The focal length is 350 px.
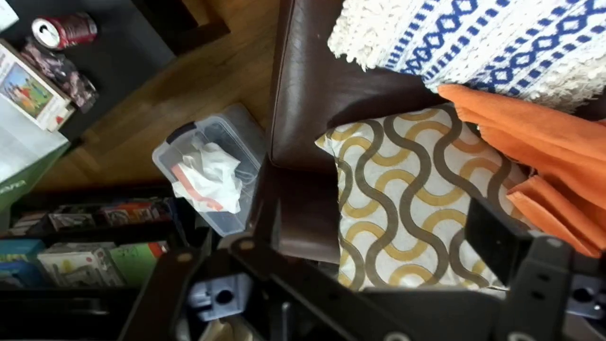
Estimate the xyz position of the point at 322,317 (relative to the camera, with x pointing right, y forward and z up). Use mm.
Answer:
(4, 78, -33)

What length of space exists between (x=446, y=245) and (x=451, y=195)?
3.82 inches

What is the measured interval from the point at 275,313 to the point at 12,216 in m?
1.98

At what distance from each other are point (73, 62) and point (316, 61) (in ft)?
1.96

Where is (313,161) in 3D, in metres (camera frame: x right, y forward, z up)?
(0.021, 0.921, 0.026)

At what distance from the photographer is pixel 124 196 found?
5.031 feet

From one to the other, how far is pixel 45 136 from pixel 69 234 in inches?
26.50

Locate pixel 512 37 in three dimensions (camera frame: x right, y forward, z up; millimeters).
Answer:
(320, 536, 207)

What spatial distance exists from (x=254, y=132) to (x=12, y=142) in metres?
0.68

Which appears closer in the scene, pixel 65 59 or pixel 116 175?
pixel 65 59

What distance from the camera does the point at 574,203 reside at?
2.026ft

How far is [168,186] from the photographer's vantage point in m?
1.56

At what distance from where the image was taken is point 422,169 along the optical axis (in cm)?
69.9

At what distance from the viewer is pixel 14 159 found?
84.2 cm

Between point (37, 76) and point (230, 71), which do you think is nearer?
point (37, 76)

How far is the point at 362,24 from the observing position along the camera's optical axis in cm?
63.3

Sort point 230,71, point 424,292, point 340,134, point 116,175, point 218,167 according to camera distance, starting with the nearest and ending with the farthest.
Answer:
point 424,292
point 340,134
point 218,167
point 230,71
point 116,175

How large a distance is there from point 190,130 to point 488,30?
0.90 metres

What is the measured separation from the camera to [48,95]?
0.85 metres

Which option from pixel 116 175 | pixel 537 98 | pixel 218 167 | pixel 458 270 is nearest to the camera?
pixel 537 98

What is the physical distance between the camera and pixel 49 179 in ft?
5.37

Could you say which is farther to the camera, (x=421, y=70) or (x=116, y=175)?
(x=116, y=175)

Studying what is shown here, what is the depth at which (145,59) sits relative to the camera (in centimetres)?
83.6
